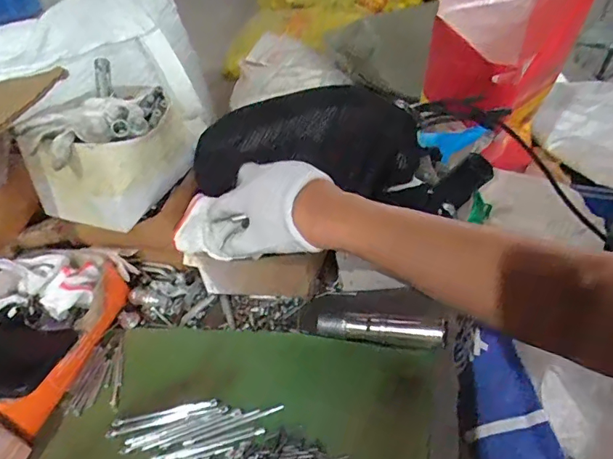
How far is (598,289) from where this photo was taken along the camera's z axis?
0.34 meters

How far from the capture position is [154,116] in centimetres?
43.9

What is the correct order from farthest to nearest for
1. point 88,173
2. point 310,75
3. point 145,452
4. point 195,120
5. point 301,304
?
point 310,75
point 195,120
point 301,304
point 88,173
point 145,452

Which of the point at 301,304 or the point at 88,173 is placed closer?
the point at 88,173

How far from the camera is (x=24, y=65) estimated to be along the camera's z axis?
1.20 m

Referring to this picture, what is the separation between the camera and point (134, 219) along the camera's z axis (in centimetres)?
49.1

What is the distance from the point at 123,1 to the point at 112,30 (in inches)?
3.54

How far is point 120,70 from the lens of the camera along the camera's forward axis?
1.33 m

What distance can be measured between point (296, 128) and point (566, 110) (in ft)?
3.45

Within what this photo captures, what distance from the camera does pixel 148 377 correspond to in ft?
1.85

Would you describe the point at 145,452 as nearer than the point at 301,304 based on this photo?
Yes

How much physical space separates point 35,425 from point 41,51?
1.08 meters

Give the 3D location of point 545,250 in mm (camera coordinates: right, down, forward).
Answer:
(175, 16, 349)

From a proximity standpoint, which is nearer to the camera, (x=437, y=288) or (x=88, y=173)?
(x=437, y=288)

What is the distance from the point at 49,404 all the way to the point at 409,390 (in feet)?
1.11

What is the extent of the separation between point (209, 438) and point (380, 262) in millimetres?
212

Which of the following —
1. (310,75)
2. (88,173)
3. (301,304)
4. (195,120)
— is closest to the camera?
(88,173)

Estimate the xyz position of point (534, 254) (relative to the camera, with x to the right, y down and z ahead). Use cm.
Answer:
(16.8, 1.9, 35.1)

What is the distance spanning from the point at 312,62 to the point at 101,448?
4.601 ft

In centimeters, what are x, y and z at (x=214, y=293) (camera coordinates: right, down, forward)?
(-10.4, 7.3, 53.7)

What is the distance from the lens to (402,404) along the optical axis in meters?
0.42

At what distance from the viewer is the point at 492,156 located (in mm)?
1022

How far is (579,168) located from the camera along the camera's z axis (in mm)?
1212
